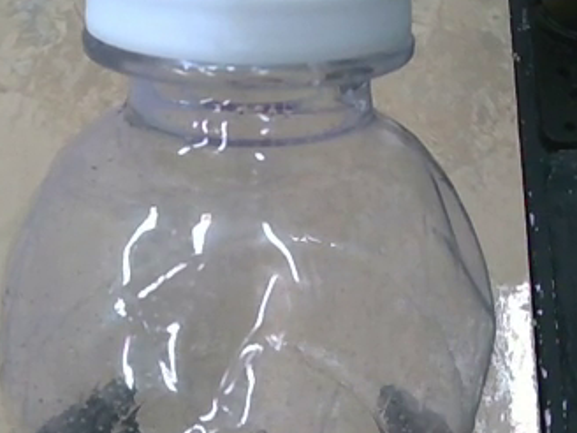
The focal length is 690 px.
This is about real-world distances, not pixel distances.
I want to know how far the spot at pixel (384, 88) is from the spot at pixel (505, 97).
7.5 centimetres
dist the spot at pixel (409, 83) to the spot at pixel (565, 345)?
19.2 centimetres
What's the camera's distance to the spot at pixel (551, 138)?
40.2 centimetres
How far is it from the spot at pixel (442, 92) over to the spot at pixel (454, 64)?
2.4 centimetres
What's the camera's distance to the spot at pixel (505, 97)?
43.1 centimetres
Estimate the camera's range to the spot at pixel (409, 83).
44.6 centimetres
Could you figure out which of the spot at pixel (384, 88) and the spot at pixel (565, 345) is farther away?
the spot at pixel (384, 88)
